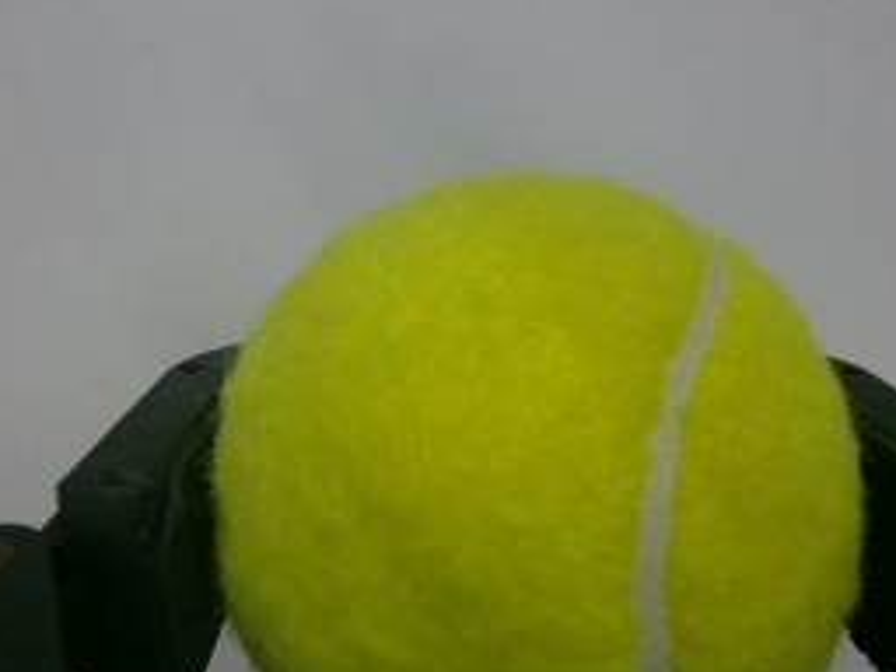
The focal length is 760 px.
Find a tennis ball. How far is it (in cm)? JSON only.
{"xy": [537, 477], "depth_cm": 5.4}
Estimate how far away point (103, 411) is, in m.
0.164
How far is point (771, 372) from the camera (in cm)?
6.3
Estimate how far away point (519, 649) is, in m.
0.054
